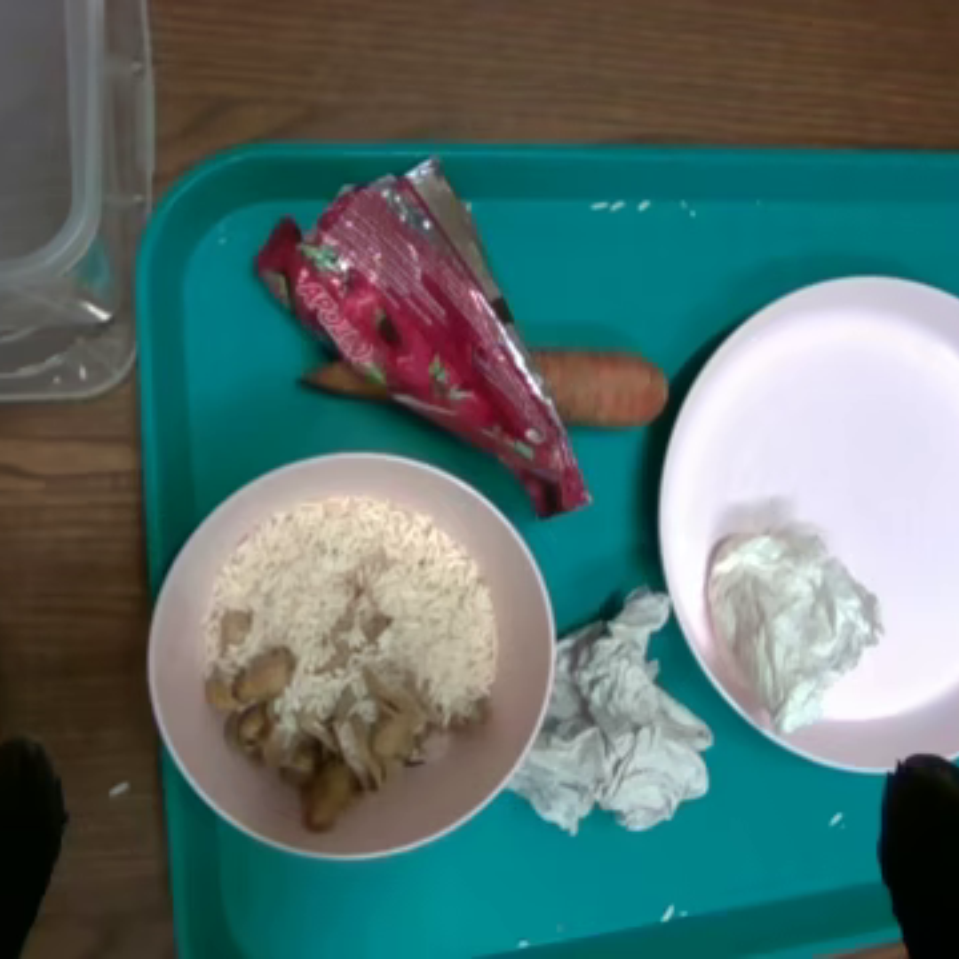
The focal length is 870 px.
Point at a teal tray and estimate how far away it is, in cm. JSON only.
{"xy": [741, 225], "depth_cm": 34.2}
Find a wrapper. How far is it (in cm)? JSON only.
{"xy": [379, 278], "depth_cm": 28.2}
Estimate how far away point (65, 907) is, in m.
0.279
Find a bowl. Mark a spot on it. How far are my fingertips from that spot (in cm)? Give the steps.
Where the fingertips would meet: at (465, 788), depth ≈ 9.5 cm
Bowl: at (432, 797), depth ≈ 27.1 cm
Ahead = object depth − fingertip depth = 27.1 − 9.5 = 17.6 cm
Right of the fingertips ≈ -1.2 cm
Down from the fingertips ≈ 6.5 cm
Distance = √(ahead² + right² + down²) = √(17.6² + (-1.2)² + 6.5²) = 18.8 cm
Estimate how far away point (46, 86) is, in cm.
29.0
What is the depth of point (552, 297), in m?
0.323
